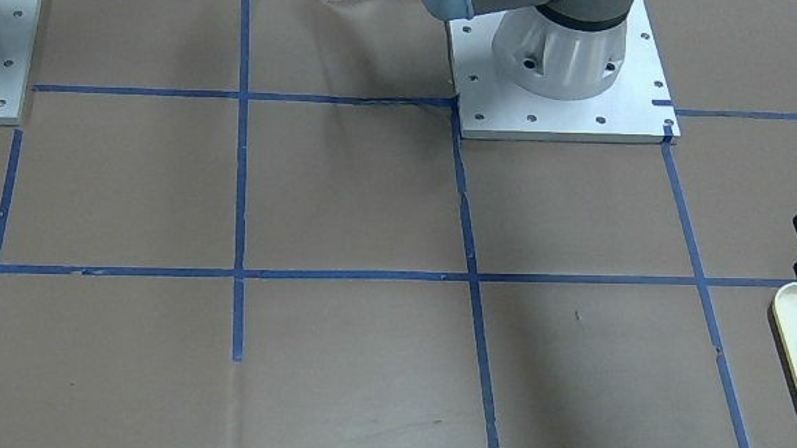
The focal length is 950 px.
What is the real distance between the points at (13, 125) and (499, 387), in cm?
59.7
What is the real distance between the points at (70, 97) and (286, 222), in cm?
30.0
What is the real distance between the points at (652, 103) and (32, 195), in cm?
70.4
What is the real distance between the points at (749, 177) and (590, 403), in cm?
36.3
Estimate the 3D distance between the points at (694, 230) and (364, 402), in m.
0.425
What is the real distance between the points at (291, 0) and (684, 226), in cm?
53.7
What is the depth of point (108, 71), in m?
1.099
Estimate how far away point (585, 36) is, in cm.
103.9
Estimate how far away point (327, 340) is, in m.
0.936
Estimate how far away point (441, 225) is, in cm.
101.6
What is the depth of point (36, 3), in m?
1.144
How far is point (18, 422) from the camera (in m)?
0.878
